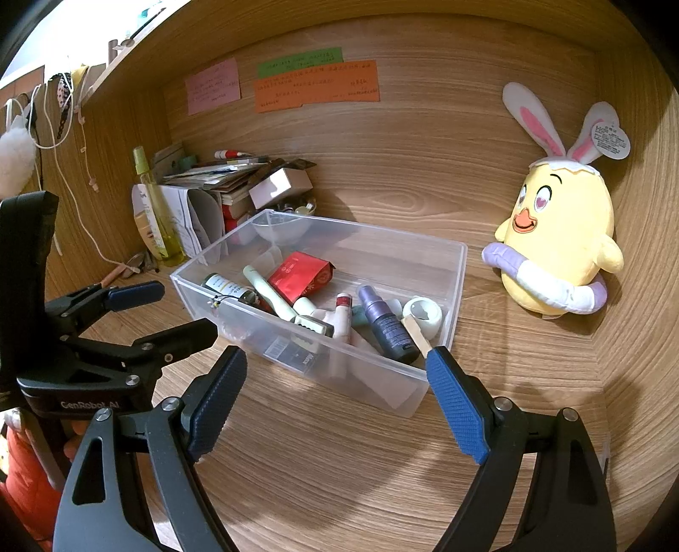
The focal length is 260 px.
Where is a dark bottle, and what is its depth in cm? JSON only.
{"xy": [397, 344], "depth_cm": 20.3}
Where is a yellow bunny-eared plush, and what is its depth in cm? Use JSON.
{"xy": [548, 223], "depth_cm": 18.3}
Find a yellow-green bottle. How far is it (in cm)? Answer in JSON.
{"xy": [168, 246], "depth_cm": 38.6}
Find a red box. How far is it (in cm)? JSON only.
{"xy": [302, 274], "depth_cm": 29.8}
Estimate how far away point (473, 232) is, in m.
0.35
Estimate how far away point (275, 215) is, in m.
0.33
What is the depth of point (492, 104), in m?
0.23
